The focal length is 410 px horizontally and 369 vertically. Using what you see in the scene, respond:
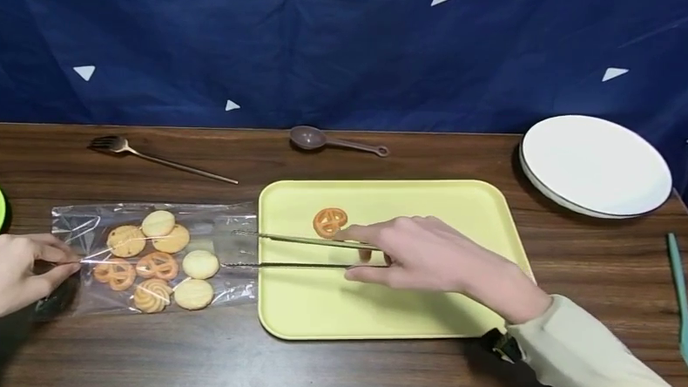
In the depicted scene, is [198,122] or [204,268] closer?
[204,268]

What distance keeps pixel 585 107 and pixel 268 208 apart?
0.455m

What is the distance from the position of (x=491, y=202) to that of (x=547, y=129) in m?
0.147

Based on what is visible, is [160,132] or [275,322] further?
[160,132]

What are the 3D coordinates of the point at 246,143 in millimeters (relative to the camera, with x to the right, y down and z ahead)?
(-135, -77, 567)

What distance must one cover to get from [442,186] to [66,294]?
1.554 ft

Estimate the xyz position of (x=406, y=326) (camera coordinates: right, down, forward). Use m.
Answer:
(0.066, 0.155, 0.431)

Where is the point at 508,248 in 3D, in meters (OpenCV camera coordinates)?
(0.190, 0.073, 0.510)

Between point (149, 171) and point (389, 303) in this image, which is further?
point (149, 171)

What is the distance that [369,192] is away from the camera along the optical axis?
0.546m

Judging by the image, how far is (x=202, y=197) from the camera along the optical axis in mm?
500

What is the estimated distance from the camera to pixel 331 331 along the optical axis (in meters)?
0.414

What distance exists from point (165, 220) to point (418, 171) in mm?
341

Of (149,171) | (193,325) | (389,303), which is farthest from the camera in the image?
(149,171)

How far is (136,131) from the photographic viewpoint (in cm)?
55.7

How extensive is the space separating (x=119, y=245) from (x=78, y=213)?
7.3 centimetres

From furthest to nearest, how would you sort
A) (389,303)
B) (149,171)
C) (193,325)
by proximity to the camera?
1. (149,171)
2. (389,303)
3. (193,325)

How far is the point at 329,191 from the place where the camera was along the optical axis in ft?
1.746

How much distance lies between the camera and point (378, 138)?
23.99 inches

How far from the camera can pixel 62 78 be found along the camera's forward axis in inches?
18.50

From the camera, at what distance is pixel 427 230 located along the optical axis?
1.208 feet

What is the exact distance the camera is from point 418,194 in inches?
21.85

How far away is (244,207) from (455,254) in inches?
10.37
